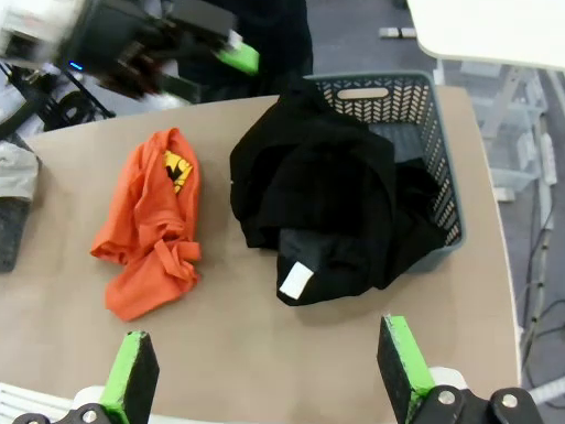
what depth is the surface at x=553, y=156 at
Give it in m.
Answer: Roughly 1.55 metres from the viewpoint.
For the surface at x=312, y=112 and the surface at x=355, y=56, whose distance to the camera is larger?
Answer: The surface at x=355, y=56 is the more distant one.
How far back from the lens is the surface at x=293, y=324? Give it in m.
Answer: About 0.58 metres from the camera.
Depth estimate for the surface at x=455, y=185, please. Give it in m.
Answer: It's roughly 0.50 metres from the lens.
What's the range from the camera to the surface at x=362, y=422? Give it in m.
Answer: Roughly 0.50 metres.
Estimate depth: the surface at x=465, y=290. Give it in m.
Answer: It's 0.56 metres away.
